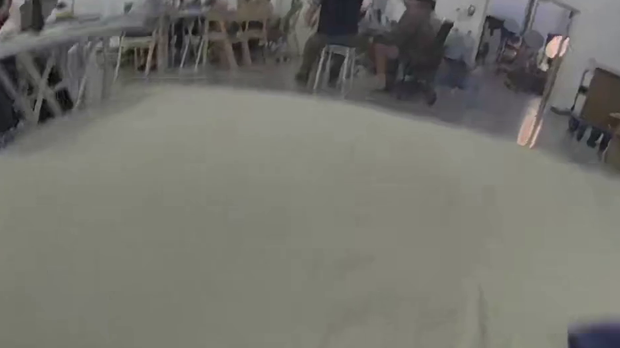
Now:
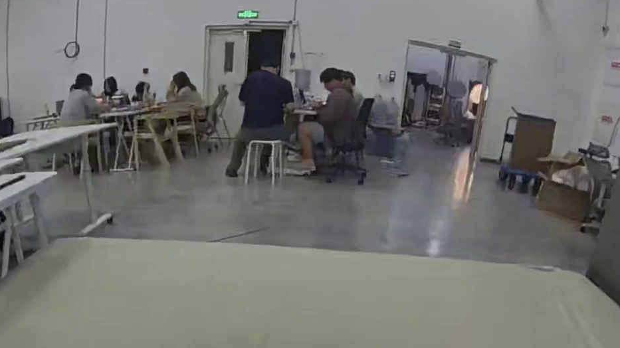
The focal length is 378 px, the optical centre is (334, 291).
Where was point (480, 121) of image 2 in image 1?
[555, 72]
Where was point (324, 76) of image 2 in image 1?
out of view
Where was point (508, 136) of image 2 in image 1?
[582, 88]
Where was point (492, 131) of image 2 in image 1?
[566, 81]
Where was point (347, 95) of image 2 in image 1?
[425, 15]
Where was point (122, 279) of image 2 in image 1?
[204, 108]
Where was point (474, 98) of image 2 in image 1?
[550, 52]
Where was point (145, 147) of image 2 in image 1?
[214, 49]
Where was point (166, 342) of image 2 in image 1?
[252, 146]
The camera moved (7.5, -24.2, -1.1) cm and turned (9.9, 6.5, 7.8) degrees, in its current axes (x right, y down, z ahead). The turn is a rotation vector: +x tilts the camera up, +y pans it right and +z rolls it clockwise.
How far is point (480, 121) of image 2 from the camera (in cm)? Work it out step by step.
Same point in image 1: (555, 72)
Lens distortion: too large to triangulate
Depth by eye ≈ 643.8 cm
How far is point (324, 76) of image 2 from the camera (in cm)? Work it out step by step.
Same point in image 1: out of view, so can't triangulate
Depth by eye ≈ 370.6 cm
